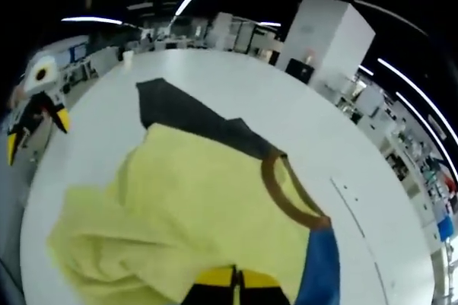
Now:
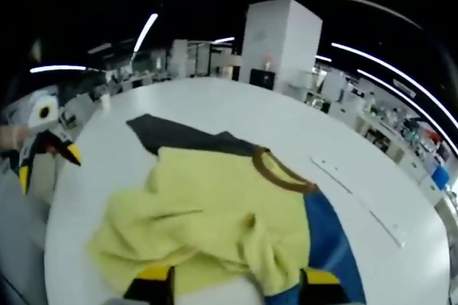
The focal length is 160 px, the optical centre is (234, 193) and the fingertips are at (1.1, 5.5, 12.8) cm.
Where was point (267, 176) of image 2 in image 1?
[273, 194]
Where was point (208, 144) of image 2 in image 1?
[213, 131]
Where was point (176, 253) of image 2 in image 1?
[132, 281]
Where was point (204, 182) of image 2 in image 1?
[190, 183]
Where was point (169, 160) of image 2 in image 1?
[157, 144]
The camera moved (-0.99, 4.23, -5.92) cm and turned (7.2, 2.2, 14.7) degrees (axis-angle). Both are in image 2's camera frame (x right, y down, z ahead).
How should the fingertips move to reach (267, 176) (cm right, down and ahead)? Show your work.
Match in image 1: (273, 194)
Lens distortion: small
Corrected for the turn = (273, 194) rotated by (-7.2, -2.2, -14.7) degrees = (268, 205)
Shift in y = 205 - 176 = 29 px
Pixels from centre = 205 - 193 = 12 px
Depth = (focal length * move down - pixels from centre * move ahead) / shift = (160 * 4.23 - 12 * (-5.92)) / 29 = (676.8 - (-71.04)) / 29 = 747.84 / 29 = 25.8 cm
Right of the camera = (x - centre x) * depth / focal length = (267 - 234) * 25.8 / 160 = 5.3 cm
Down from the camera = (y - centre y) * depth / focal length = (176 - 193) * 25.8 / 160 = -2.7 cm
Offset = (right, down, depth) - fingertips = (5.3, -2.7, 25.8) - (1.1, 5.5, 12.8) = (4.2, -8.2, 13.0) cm
Between the fingers? no
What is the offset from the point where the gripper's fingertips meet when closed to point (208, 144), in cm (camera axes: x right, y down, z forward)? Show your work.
Match in image 1: (213, 131)
Lens distortion: small
Corrected for the turn = (213, 131) rotated by (-7.2, -2.2, -14.7) degrees = (196, 160)
Shift in y = 160 - 144 = 16 px
Pixels from centre = 160 - 193 = -33 px
Depth = (focal length * move down - pixels from centre * move ahead) / shift = (160 * 4.23 - (-33) * (-5.92)) / 16 = (676.8 - 195.36) / 16 = 481.44 / 16 = 30.1 cm
Right of the camera: about -5.2 cm
Down from the camera: about -9.6 cm
Offset = (right, down, depth) - fingertips = (-5.2, -9.6, 30.1) - (1.1, 5.5, 12.8) = (-6.3, -15.1, 17.3) cm
Between the fingers? no
